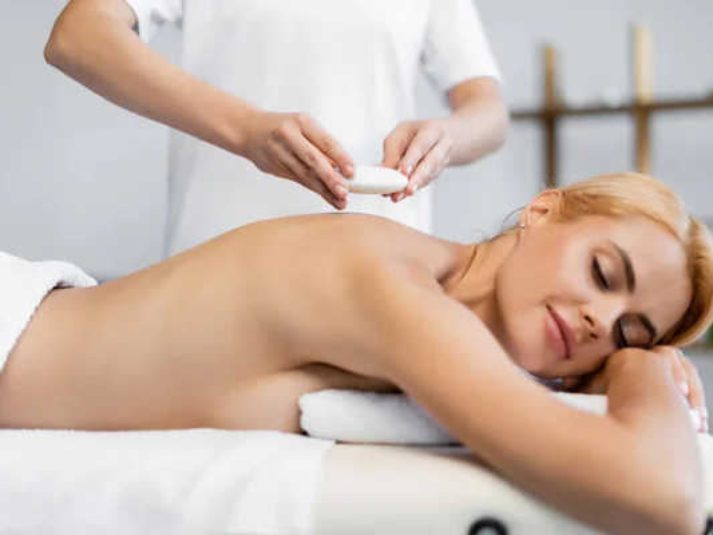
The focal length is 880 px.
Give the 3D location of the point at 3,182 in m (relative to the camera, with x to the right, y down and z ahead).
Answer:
(-1.21, -0.29, 3.05)

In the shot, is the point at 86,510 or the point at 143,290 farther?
the point at 143,290

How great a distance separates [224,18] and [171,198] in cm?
35

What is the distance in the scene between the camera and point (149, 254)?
355 centimetres

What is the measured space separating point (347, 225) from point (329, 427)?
0.25 m

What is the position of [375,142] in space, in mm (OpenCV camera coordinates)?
(36, -237, 1673)

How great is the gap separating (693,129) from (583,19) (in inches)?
25.8

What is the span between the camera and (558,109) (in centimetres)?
360

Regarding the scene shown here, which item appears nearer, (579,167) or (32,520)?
(32,520)

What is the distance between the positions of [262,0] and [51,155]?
1925 mm

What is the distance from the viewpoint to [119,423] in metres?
1.10

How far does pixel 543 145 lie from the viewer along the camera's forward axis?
3.73m

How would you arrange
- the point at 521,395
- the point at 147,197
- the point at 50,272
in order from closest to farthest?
1. the point at 521,395
2. the point at 50,272
3. the point at 147,197

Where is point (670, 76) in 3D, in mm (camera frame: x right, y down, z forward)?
(1302, -789, 3632)

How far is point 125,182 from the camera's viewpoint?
3445 mm

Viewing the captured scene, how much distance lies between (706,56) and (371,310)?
3.12 meters

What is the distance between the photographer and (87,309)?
115cm

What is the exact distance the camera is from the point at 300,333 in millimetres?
1028

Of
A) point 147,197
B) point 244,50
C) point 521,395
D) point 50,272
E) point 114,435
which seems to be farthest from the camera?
point 147,197

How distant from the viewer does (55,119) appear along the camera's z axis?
3.26m

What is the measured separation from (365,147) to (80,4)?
1.82 feet

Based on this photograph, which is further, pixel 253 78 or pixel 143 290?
pixel 253 78

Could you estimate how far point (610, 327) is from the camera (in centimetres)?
110
